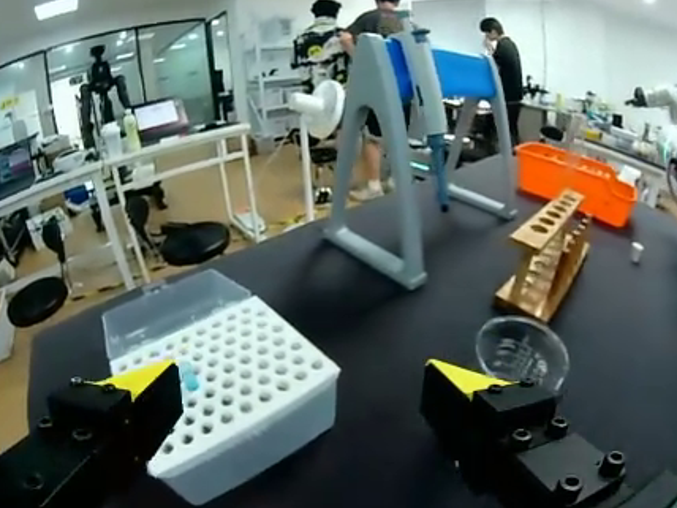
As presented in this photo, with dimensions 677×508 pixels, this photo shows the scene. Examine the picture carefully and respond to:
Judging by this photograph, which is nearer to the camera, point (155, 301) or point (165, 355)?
point (165, 355)

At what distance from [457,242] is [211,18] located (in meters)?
5.92

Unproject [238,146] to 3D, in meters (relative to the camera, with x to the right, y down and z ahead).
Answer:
(-1.338, -1.460, 4.238)

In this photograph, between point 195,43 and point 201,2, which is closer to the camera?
point 201,2

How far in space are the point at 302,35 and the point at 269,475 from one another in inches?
108.10

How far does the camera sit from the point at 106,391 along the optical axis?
68mm

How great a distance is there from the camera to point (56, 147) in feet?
8.68

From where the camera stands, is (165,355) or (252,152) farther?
(252,152)

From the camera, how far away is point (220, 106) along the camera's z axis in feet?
17.49

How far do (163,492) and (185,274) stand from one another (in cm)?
28.5

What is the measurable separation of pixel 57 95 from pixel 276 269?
227.49 inches

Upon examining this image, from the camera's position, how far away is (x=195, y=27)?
4447mm

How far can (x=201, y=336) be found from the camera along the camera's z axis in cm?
22.3

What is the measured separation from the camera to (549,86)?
3918mm

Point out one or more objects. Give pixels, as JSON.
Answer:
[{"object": "beaker", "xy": [521, 350]}]

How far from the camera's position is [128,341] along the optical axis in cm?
27.2

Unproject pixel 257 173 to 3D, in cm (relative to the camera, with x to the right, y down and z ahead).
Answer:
(-85.3, -85.6, 341.7)

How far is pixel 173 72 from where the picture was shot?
15.019 ft
